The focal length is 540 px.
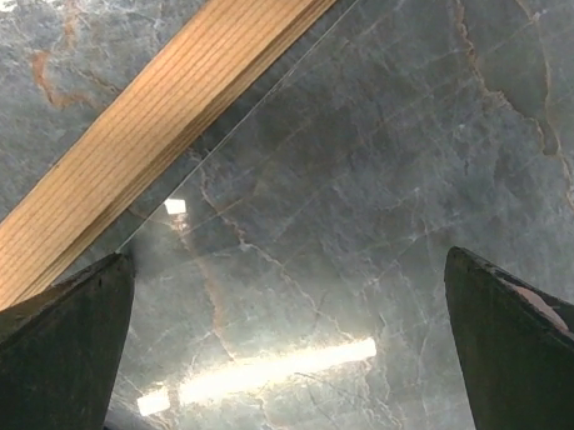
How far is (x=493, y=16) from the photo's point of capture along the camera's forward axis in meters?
0.13

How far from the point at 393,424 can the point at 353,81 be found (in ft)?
0.38

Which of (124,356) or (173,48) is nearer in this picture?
(173,48)

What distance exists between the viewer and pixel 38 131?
135mm

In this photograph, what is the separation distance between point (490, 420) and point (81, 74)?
0.12 metres

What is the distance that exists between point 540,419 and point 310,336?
0.268ft

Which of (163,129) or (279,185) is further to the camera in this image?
(279,185)

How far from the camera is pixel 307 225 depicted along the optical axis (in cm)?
14.9

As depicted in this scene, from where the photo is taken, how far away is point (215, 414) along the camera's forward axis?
177 millimetres

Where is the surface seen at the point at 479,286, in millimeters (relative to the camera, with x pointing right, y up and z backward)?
(43, -16, -121)

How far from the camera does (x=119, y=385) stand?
0.17 m

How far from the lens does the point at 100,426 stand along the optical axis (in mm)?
126

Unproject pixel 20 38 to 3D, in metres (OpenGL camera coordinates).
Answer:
(-0.063, 0.042, -0.126)

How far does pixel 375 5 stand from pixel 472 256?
0.218 ft

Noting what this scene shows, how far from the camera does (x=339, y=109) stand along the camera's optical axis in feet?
0.45

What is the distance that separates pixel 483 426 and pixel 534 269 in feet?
0.19

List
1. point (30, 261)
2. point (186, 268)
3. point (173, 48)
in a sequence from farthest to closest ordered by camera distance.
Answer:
point (186, 268) → point (30, 261) → point (173, 48)

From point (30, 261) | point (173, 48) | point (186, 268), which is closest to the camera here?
point (173, 48)

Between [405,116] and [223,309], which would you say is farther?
[223,309]

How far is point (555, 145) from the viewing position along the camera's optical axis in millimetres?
143

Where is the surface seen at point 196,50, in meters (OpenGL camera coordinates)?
(-0.018, 0.034, -0.109)

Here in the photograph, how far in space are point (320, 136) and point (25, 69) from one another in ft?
0.24

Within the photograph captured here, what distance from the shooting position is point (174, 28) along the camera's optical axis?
0.414 feet
